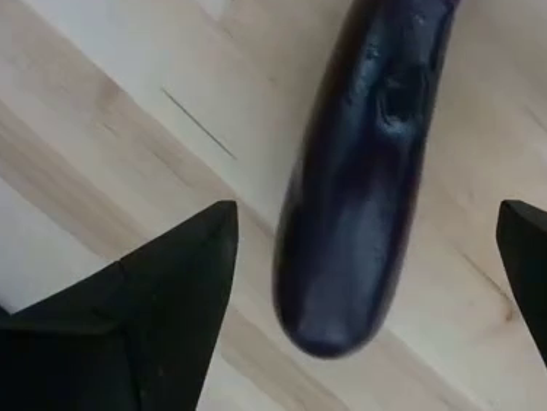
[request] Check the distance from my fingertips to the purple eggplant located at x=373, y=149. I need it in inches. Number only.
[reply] 1.2
